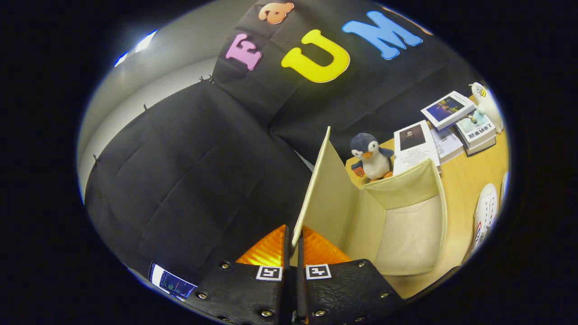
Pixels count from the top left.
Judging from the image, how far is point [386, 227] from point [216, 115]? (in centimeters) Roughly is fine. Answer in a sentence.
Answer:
They're about 104cm apart.
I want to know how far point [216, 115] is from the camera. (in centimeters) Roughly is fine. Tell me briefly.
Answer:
77cm, roughly.
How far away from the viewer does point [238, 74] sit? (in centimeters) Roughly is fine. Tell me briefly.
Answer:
Somewhere near 72cm.
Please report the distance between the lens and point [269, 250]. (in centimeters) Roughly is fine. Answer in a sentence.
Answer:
The depth is 9cm.
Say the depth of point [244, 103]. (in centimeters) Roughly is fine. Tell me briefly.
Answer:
Maybe 90cm.
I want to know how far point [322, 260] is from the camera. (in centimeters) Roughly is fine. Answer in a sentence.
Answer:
The depth is 8cm.
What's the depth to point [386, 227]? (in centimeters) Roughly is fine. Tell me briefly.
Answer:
Close to 33cm.
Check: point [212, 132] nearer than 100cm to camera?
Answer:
yes
